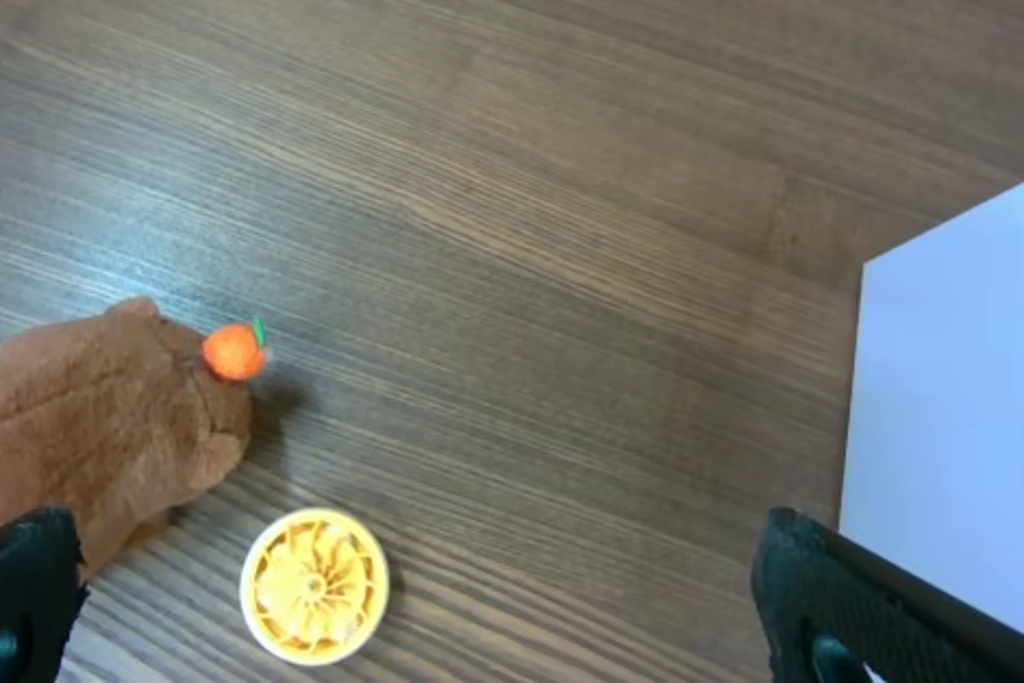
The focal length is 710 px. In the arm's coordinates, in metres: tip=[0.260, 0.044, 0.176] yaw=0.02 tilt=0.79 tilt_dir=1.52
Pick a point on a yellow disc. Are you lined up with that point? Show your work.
Yellow disc: at (316, 577)
Spot straight below the gripper: (380, 540)
Offset right in the image: about -0.022 m
Offset up in the image: about -0.012 m
Image right, in the arm's axes = (cos(yaw), sin(yaw)) = (cos(0.02), sin(0.02)) = (1.000, 0.020)
Image up, in the arm's axes = (-sin(yaw), cos(yaw)) = (-0.020, 1.000)
Move = offset right * image right + offset up * image up = -0.022 * (1.000, 0.020) + (-0.012) * (-0.020, 1.000) = (-0.022, -0.012) m
Target = tip + move = (0.260, 0.044) + (-0.022, -0.012) = (0.238, 0.032) m
Length of the move = sqrt((-0.022)^2 + (-0.012)^2) = 0.025 m
Lined up (within 0.02 m)? 0.025 >= 0.02, so no
